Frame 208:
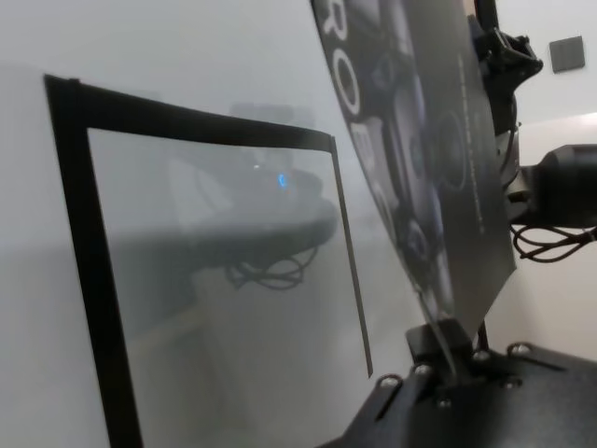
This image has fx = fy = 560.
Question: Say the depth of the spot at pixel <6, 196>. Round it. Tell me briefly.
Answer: Maybe 20 cm.

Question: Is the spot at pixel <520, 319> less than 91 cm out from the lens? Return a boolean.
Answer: false

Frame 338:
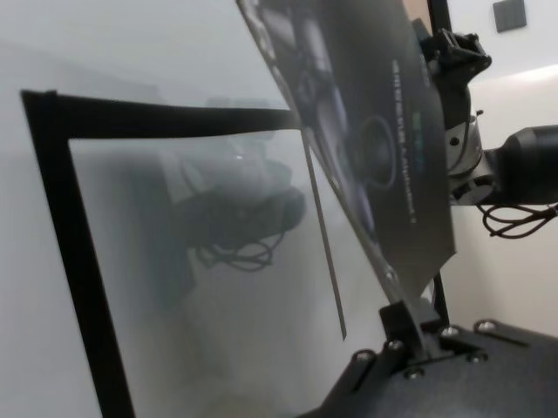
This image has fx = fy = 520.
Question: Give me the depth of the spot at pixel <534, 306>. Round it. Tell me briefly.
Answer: 130 cm, roughly.

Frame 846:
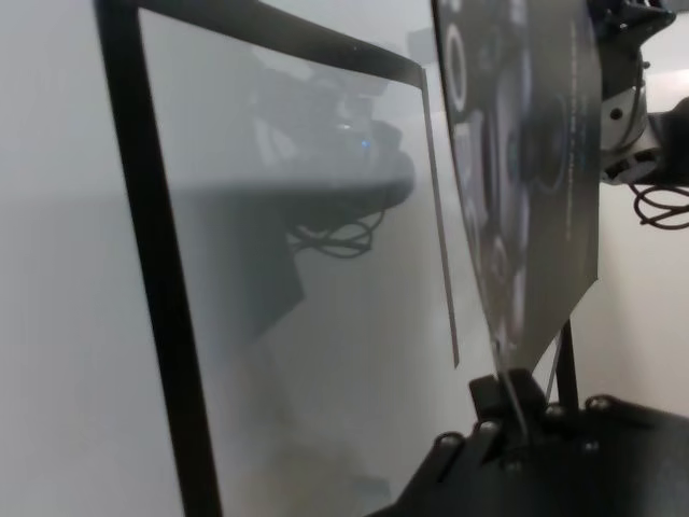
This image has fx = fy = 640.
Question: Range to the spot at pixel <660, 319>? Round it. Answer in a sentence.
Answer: It's roughly 128 cm from the lens.

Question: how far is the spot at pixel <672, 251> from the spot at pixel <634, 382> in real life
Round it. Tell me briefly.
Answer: About 27 cm apart.

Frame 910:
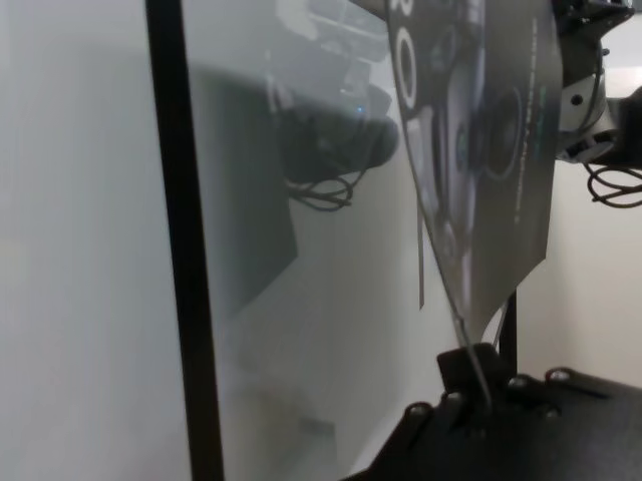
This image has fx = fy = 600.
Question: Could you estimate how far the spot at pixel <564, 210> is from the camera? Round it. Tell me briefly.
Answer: 130 cm, roughly.

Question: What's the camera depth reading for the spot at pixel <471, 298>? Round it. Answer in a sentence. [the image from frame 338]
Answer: Its depth is about 135 cm.

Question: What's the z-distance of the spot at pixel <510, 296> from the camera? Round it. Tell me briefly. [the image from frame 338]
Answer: About 132 cm.

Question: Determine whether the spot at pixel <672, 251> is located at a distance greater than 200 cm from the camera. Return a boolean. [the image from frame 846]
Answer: false

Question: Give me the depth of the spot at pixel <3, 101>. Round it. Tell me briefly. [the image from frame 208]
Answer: Roughly 20 cm.

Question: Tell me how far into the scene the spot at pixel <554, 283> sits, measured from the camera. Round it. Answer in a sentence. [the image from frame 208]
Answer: The camera is 134 cm from the spot at pixel <554, 283>.

